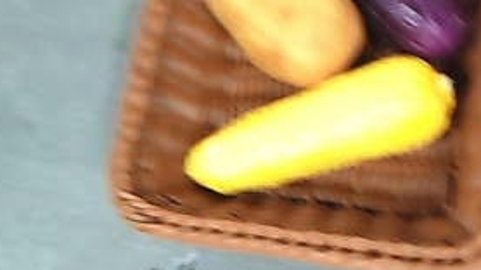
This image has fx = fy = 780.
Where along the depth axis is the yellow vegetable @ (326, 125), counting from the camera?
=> Approximately 37.1 cm
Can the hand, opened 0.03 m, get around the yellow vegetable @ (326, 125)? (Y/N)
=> N
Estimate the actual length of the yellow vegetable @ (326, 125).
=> Approximately 13.7 cm
